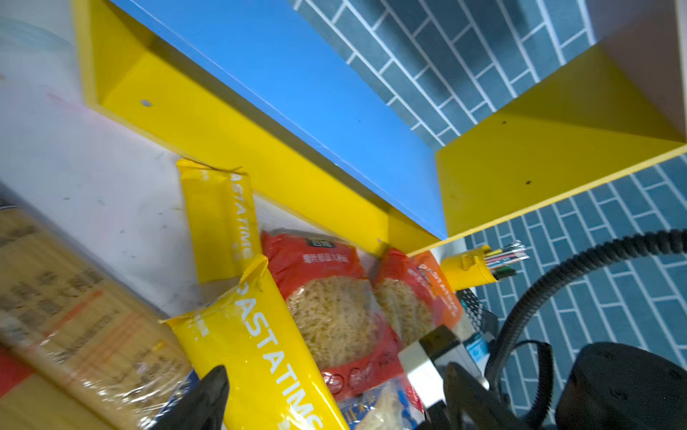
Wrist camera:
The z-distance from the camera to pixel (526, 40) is forty-four centimetres.
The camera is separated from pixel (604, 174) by twenty-eight centimetres.
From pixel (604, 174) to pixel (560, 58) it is thirty-two centimetres.
